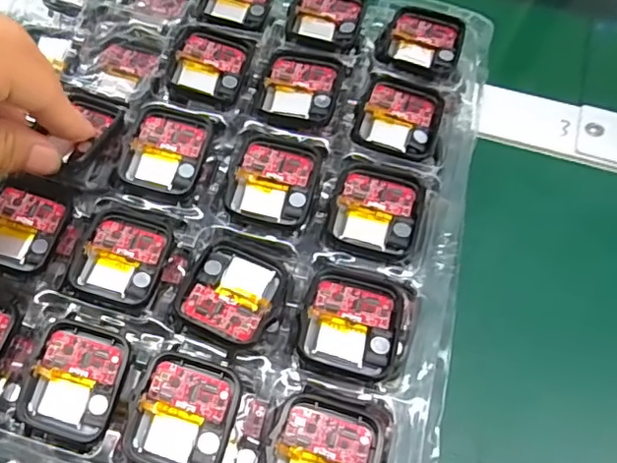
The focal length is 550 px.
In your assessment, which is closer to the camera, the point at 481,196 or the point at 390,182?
the point at 390,182

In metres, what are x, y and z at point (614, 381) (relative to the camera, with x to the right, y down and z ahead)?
(0.145, 0.075, 0.304)

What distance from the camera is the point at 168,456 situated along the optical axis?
0.623 ft

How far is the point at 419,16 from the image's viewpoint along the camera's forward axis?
0.320m

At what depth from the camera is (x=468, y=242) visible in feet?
1.097

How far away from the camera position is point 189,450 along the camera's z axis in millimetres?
192

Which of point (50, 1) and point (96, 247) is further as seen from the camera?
point (50, 1)

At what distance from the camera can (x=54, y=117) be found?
0.212m

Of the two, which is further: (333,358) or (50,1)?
(50,1)

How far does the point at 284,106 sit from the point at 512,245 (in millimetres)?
153

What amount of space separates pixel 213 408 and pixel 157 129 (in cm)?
13.3

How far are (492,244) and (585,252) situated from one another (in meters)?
0.048

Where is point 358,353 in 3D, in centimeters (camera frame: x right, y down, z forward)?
(1.7, 4.8, 21.9)

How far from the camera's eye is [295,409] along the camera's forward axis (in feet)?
0.673

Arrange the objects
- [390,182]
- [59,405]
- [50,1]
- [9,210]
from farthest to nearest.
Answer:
[50,1] → [390,182] → [9,210] → [59,405]

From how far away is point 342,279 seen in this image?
23.6cm

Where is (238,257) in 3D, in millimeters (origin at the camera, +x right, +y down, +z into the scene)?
(-31, 11, 233)

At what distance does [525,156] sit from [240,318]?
22.6 centimetres

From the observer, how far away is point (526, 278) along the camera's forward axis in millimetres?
328

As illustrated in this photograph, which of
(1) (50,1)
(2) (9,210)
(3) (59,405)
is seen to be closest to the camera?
(3) (59,405)

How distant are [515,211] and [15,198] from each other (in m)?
0.271

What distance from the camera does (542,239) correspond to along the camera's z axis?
343 millimetres
